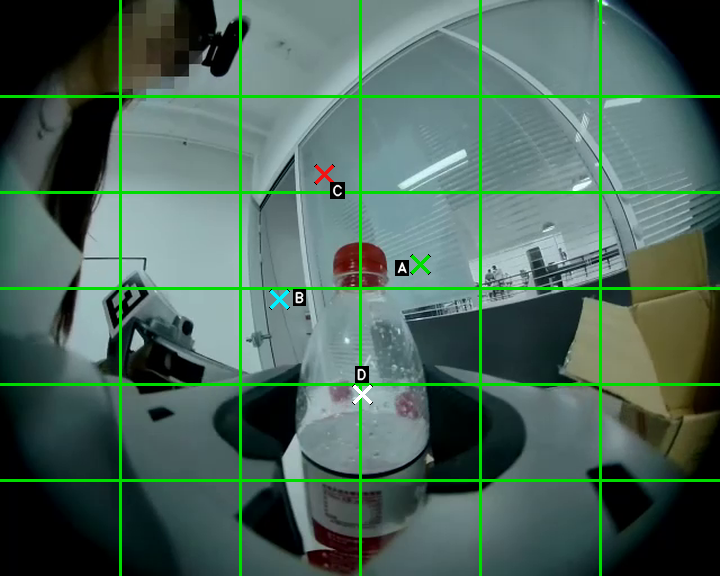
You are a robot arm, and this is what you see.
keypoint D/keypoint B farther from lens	Keypoint B
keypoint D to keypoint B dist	2.1 metres
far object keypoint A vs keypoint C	Keypoint C
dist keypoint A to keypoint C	0.8 metres
